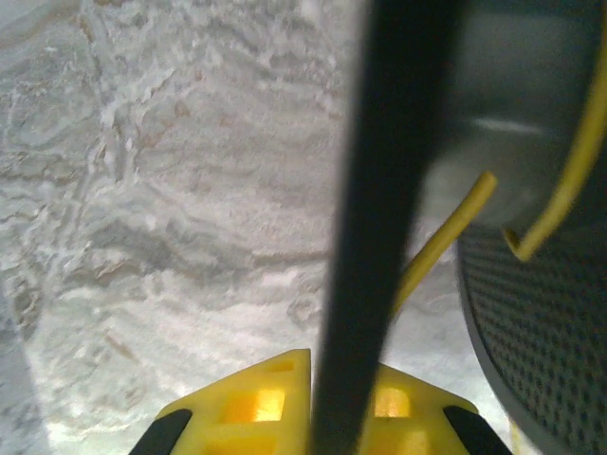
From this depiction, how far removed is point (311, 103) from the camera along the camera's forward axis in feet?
1.053

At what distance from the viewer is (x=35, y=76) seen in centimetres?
35.0

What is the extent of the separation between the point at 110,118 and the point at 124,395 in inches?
11.27

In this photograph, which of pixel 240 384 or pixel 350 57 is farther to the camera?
pixel 350 57

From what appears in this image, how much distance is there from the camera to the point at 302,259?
344 mm

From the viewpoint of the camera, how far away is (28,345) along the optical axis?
1.309ft

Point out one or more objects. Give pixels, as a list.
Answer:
- dark grey spool [376,189]

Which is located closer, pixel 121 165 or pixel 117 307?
pixel 121 165

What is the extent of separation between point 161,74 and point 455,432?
360mm

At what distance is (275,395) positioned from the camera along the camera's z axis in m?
0.071

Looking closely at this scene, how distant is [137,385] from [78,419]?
0.288ft

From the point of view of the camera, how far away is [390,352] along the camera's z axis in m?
0.347

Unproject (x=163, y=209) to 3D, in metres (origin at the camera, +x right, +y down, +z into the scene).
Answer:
(-0.138, -0.018, 0.354)

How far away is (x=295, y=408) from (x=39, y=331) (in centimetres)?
44.4

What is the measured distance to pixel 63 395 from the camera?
403 millimetres

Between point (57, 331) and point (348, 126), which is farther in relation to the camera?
point (57, 331)

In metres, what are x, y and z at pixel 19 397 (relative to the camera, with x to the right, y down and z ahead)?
(-0.334, 0.196, 0.426)

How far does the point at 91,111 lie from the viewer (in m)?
0.348
